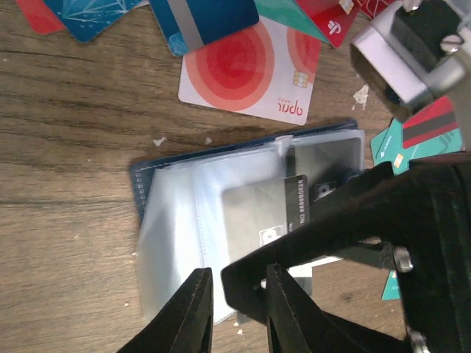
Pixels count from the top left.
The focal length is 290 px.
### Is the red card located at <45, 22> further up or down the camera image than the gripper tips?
Up.

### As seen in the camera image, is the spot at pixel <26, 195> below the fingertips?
No.

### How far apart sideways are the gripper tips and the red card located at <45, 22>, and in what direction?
7.9 centimeters to the left.

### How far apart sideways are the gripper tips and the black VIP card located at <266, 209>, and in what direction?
1.5 centimeters to the right.

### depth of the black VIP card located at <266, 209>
16.7 centimeters.

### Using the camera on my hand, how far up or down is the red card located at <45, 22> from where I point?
8.0 centimeters up.

